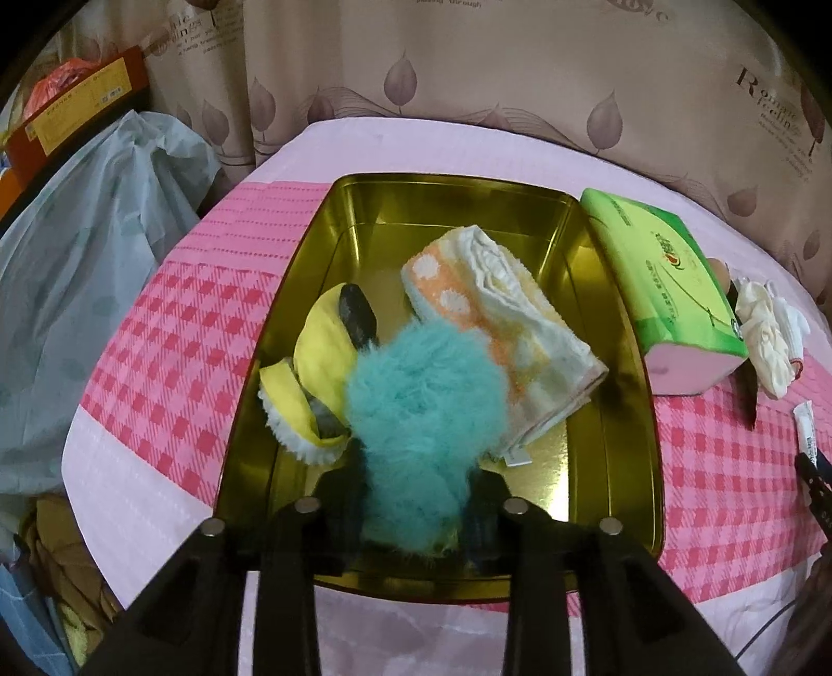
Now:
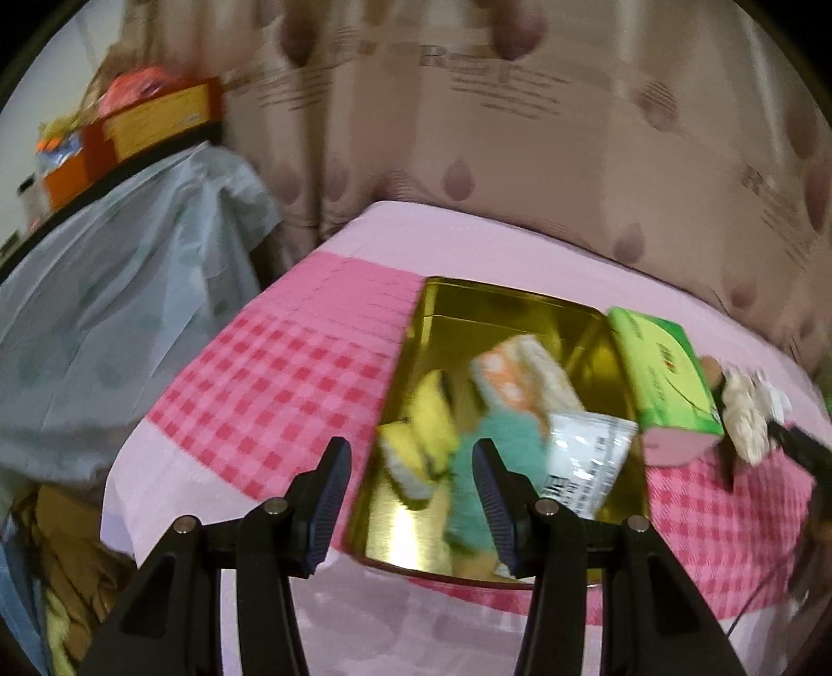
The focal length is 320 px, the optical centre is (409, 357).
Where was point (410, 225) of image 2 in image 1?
[344, 138]
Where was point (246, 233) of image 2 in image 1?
[191, 188]
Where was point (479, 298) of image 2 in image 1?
[411, 193]
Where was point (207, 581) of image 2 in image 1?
on the gripper
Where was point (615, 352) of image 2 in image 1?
[598, 245]
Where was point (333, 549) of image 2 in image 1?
hidden
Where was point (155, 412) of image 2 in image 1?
[85, 397]
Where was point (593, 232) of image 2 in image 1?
[560, 124]
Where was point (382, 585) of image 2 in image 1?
hidden
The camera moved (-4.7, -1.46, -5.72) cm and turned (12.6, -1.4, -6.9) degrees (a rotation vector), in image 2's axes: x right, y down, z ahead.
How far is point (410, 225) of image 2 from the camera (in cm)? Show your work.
Match in image 1: (344, 138)
Lens distortion: too large to triangulate
Depth by eye ≈ 46.1 cm
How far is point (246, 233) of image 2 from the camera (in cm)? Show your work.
Match in image 1: (191, 188)
Lens distortion: too large to triangulate
Depth by eye ≈ 71.9 cm
